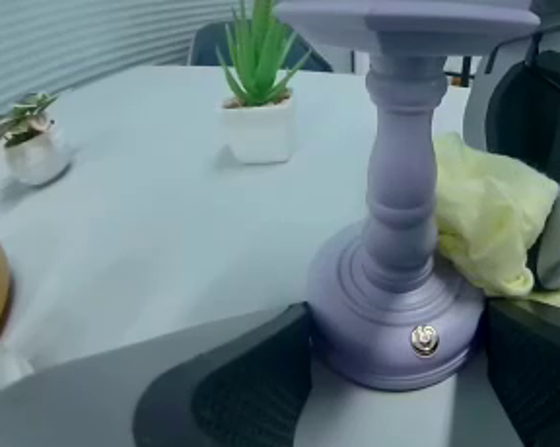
Give me the range from the camera to the surface at (170, 37). In cm, please. Tell me briefly. The surface at (170, 37) lies at roughly 76 cm from the camera.
Distance of the surface at (247, 249) from the lens, in cm? Tell me briefly. Relative to the camera, the surface at (247, 249) sits at a depth of 16 cm.
Does the surface at (325, 405) appear deeper in the image than the surface at (385, 154)? Reply YES or NO. YES
